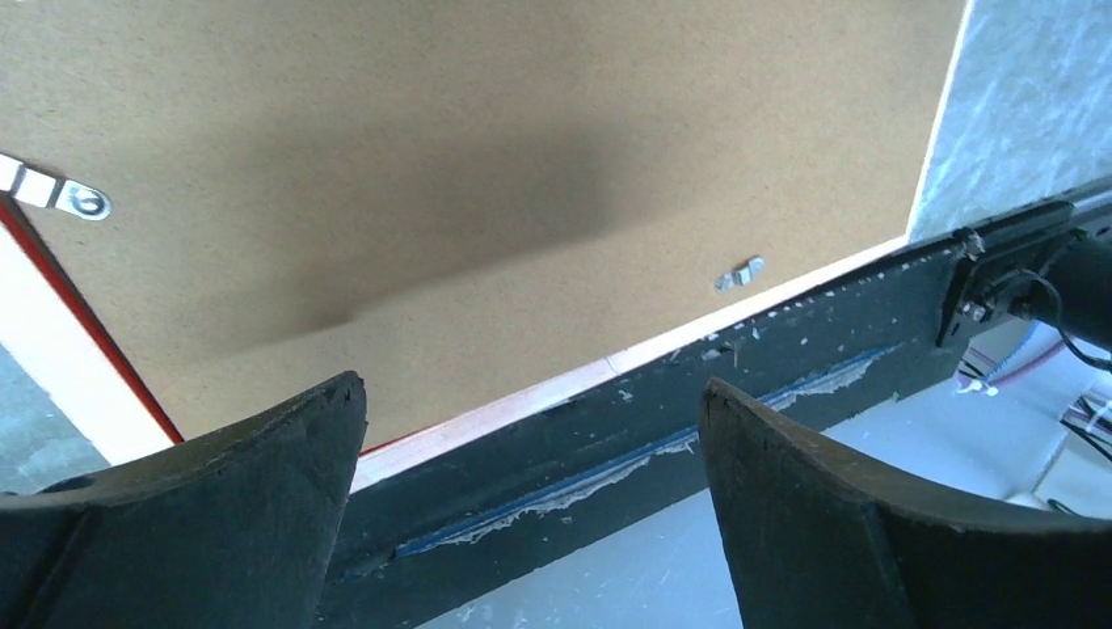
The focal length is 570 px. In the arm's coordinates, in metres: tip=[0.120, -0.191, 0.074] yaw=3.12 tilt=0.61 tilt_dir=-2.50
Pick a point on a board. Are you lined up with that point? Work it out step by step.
Board: pixel (446, 193)
Going straight down, the gripper lands at: (460, 298)
Offset right in the image ≈ -0.002 m
Offset up in the image ≈ 0.036 m
Image right, in the arm's axes = (cos(yaw), sin(yaw)) = (cos(3.12), sin(3.12)) = (-1.000, 0.022)
Image up, in the arm's axes = (-sin(yaw), cos(yaw)) = (-0.022, -1.000)
Move = offset right × image right + offset up × image up = -0.002 × (-1.000, 0.022) + 0.036 × (-0.022, -1.000) = (0.001, -0.036) m
Target = tip + move = (0.120, -0.191) + (0.001, -0.036) = (0.121, -0.227) m
Length of the move = √(0.001² + (-0.036)²) = 0.036 m
Lined up (within 0.02 m)? 0.036 ≥ 0.02, so no
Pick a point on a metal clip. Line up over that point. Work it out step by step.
Metal clip: pixel (36, 189)
Going straight down, the gripper lands at: (460, 298)
Offset right in the image ≈ -0.096 m
Offset up in the image ≈ 0.051 m
Image right, in the arm's axes = (cos(yaw), sin(yaw)) = (cos(3.12), sin(3.12)) = (-1.000, 0.022)
Image up, in the arm's axes = (-sin(yaw), cos(yaw)) = (-0.022, -1.000)
Move = offset right × image right + offset up × image up = -0.096 × (-1.000, 0.022) + 0.051 × (-0.022, -1.000) = (0.095, -0.053) m
Target = tip + move = (0.120, -0.191) + (0.095, -0.053) = (0.215, -0.244) m
Length of the move = √(0.095² + (-0.053)²) = 0.109 m
Lined up to begin with (within 0.02 m)? 0.109 ≥ 0.02, so no
